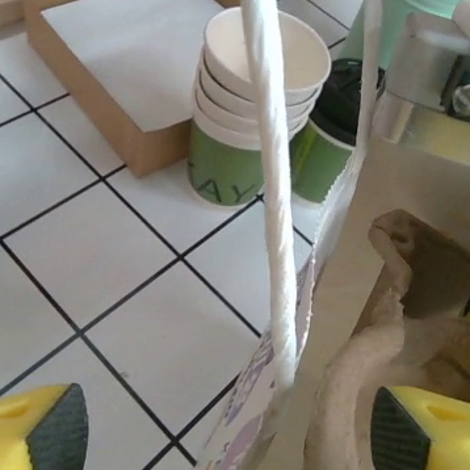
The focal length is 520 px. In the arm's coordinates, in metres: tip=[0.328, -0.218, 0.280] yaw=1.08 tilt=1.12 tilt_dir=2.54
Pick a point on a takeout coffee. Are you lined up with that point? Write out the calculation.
Takeout coffee: pixel (323, 152)
Going straight down, the gripper lands: below the image
Offset right in the image: about 0.120 m
Offset up in the image: about 0.264 m
Image right, in the arm's axes = (cos(yaw), sin(yaw)) = (cos(1.08), sin(1.08)) = (0.471, 0.882)
Image up, in the arm's axes = (-sin(yaw), cos(yaw)) = (-0.882, 0.471)
Move = offset right * image right + offset up * image up = 0.120 * (0.471, 0.882) + 0.264 * (-0.882, 0.471) = (-0.176, 0.230) m
New position = tip + move = (0.328, -0.218) + (-0.176, 0.230) = (0.152, 0.012) m
Length of the move = sqrt((-0.176)^2 + 0.230^2) = 0.290 m
Lined up (within 0.02 m)? 0.290 >= 0.02, so no
